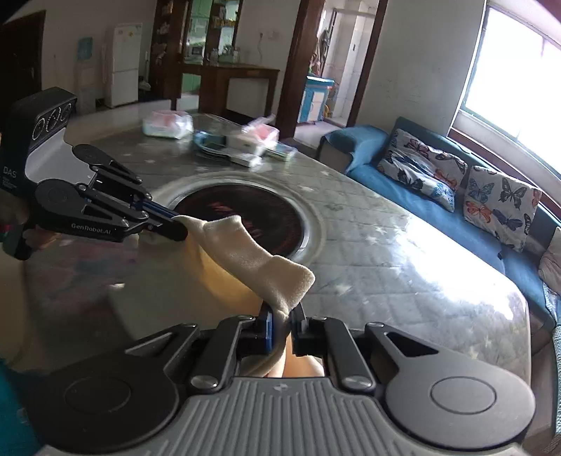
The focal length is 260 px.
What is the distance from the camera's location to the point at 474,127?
6.002 feet

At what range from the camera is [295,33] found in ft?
6.456

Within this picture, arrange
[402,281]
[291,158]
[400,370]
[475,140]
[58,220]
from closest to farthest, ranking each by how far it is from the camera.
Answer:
1. [400,370]
2. [58,220]
3. [402,281]
4. [291,158]
5. [475,140]

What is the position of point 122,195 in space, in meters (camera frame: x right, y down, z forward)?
(-0.161, -0.048, 0.225)

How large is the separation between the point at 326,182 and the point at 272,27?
2600 mm

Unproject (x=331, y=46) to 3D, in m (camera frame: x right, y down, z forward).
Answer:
(0.798, -3.196, 3.303)

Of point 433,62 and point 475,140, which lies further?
point 475,140

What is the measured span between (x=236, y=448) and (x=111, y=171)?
270mm

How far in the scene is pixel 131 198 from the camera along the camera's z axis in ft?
0.759

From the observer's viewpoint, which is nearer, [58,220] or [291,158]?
[58,220]

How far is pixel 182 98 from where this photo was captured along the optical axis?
137.87 inches

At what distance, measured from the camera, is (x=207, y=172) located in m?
0.537

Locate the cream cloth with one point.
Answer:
[252,259]

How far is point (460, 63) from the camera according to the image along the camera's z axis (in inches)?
49.68

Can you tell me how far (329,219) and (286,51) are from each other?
8.306 feet

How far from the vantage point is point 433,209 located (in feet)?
4.563

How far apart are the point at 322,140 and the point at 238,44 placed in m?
2.107

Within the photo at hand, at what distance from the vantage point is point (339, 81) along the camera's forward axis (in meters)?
3.704
